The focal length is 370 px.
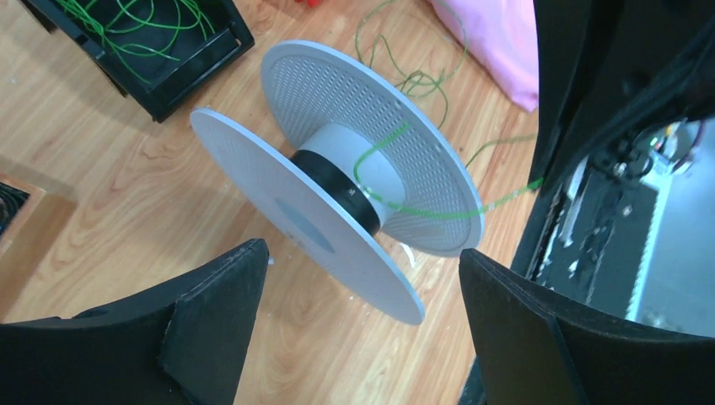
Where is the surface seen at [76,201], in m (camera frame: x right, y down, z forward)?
(-0.250, -0.004, 0.312)

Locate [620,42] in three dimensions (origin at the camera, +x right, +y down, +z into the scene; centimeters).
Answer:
(7.9, -5.0, 11.1)

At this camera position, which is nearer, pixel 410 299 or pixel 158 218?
pixel 410 299

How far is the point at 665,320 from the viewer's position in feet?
1.380

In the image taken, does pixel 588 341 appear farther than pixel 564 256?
No

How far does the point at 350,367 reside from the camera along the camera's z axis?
33.4 centimetres

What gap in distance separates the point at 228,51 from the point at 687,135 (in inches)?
23.23

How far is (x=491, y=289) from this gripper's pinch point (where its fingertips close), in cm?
5.7

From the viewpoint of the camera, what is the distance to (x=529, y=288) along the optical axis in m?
0.098

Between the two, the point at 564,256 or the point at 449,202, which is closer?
the point at 449,202

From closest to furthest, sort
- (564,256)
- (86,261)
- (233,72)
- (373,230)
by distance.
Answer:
(373,230) → (86,261) → (233,72) → (564,256)

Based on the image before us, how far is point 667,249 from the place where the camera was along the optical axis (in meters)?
0.445

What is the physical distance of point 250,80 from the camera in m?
0.371

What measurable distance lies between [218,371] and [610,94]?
157 millimetres

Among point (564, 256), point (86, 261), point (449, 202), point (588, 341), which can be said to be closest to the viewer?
point (588, 341)

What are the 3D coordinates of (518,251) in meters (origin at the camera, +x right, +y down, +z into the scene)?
(0.171, 0.051, 0.403)

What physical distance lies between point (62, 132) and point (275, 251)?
21.5 centimetres

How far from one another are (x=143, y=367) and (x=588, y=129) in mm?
162

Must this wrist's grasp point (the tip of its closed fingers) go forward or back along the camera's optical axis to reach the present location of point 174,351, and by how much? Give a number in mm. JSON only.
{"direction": "back", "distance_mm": 71}

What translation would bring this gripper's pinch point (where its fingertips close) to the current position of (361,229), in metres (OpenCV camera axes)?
(0.000, -0.008, 0.011)

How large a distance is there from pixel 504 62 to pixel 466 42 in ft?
0.165

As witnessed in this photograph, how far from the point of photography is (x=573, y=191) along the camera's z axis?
1.422ft

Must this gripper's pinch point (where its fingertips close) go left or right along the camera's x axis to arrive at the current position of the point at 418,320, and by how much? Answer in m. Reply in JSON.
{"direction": "right", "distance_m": 0.032}

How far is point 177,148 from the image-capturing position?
341 mm

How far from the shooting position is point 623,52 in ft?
0.370

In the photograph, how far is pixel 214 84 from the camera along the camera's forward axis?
0.362 meters

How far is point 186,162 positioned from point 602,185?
47.1cm
